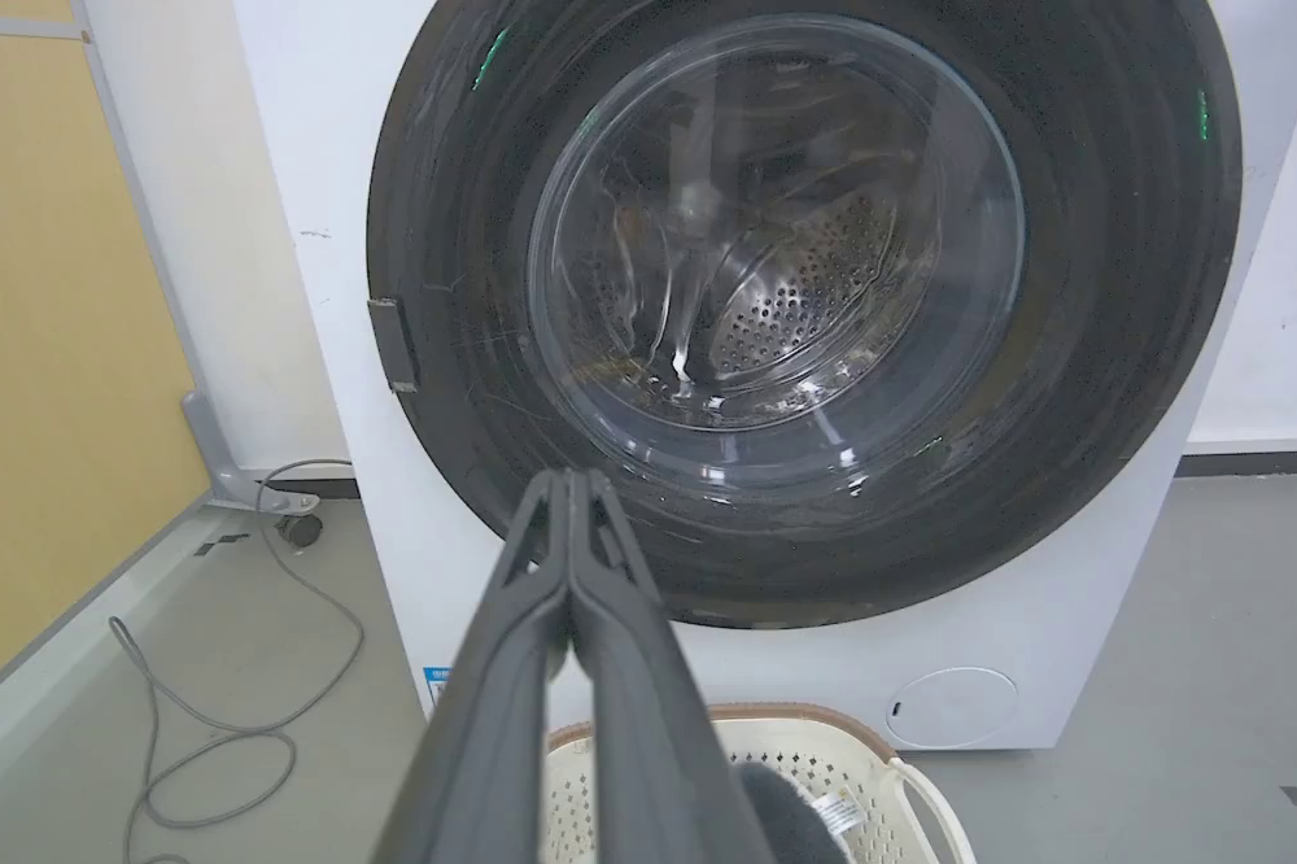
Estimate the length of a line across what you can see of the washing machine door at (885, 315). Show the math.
Actual span ≈ 48.7 cm
Opposite edges: (372, 315), (1212, 315)
Span in pixels = 1212 - 372 = 840 px
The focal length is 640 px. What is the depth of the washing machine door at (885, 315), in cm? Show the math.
Distance from the camera = focal length × actual span / span in pixels = 640 × 48.7 / 840 = 37.1 cm
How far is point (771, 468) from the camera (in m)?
0.491
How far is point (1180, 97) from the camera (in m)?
0.294
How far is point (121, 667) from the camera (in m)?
0.855
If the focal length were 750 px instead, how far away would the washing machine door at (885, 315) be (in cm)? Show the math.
Distance from the camera = focal length × actual span / span in pixels = 750 × 48.7 / 840 = 43.5 cm
